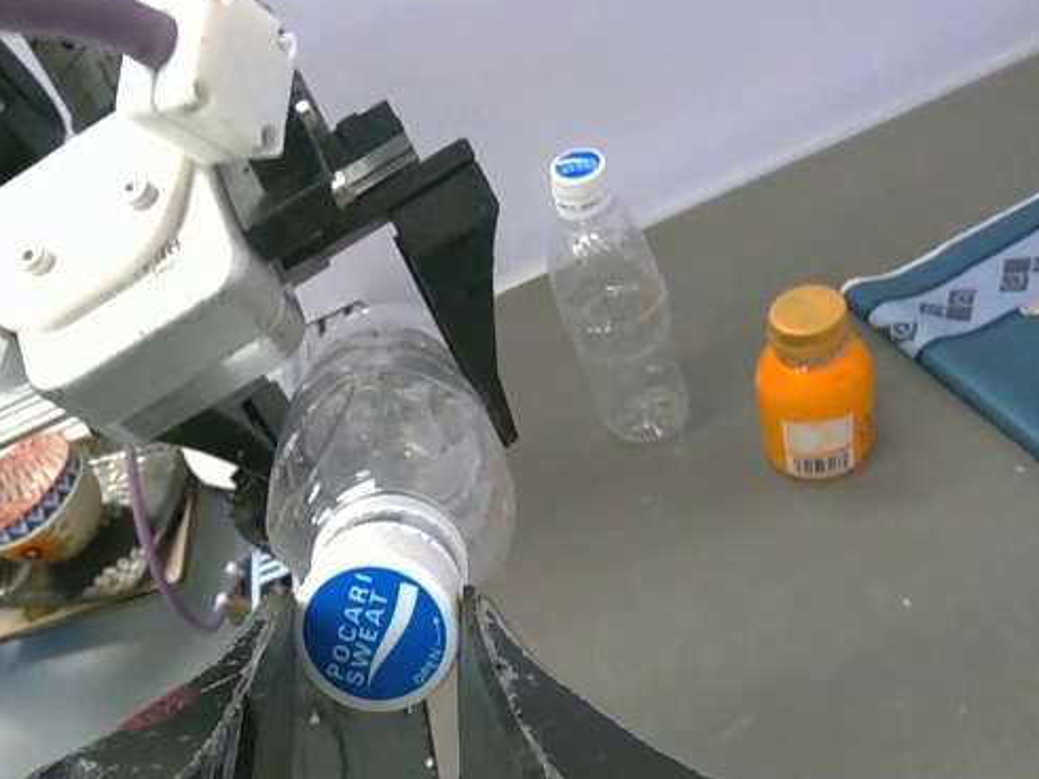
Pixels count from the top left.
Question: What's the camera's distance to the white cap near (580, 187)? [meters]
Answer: 0.443

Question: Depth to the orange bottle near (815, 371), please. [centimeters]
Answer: 45.7

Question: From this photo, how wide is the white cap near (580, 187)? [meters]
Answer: 0.030

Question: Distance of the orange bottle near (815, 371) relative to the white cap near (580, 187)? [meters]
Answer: 0.165

